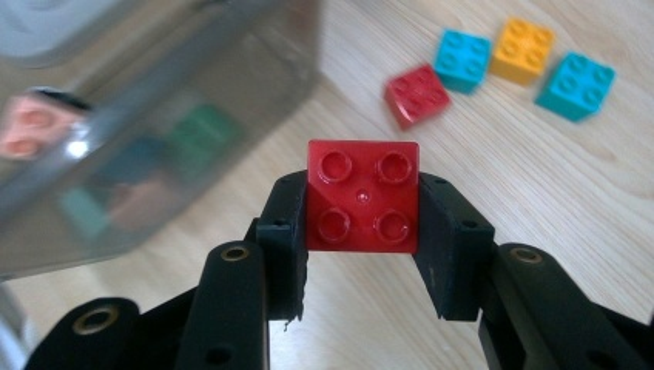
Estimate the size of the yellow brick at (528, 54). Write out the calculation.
Physical span ≈ 3.3 cm
Edge pixels: (498, 43), (547, 61)
Apparent span = √((547 − 498)² + (61 − 43)²) = 52 px
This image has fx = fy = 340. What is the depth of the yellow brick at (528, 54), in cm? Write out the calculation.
Depth = focal length × physical span ÷ apparent span = 340 × 3.3 ÷ 52 = 21.6 cm
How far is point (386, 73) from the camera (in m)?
0.235
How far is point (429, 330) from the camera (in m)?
0.201
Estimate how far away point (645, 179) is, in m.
0.213
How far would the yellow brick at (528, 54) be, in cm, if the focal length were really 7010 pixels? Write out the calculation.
Depth = focal length × physical span ÷ apparent span = 7010 × 3.3 ÷ 52 = 444.9 cm
